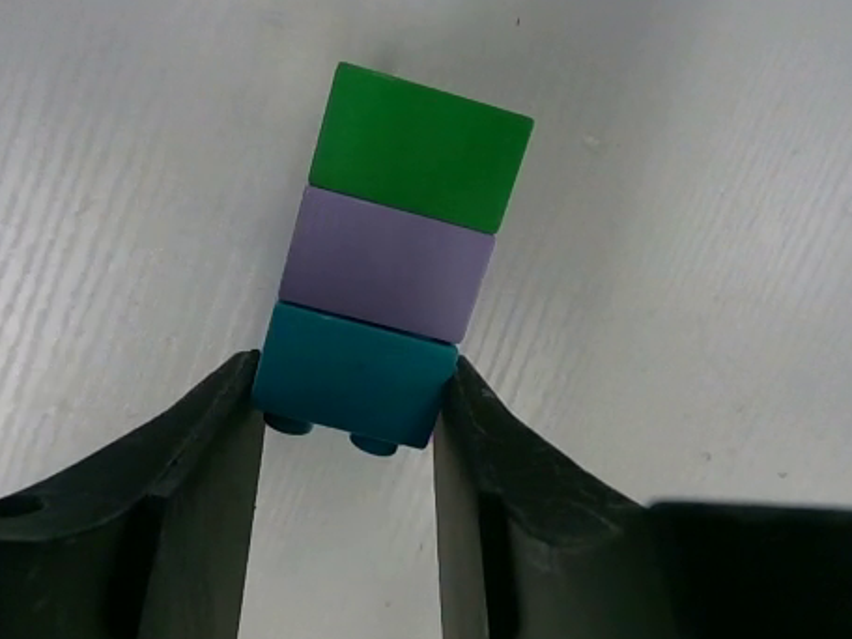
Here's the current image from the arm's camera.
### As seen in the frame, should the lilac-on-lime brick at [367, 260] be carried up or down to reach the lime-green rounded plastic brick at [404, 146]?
up

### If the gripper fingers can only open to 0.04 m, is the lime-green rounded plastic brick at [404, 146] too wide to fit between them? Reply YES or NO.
NO

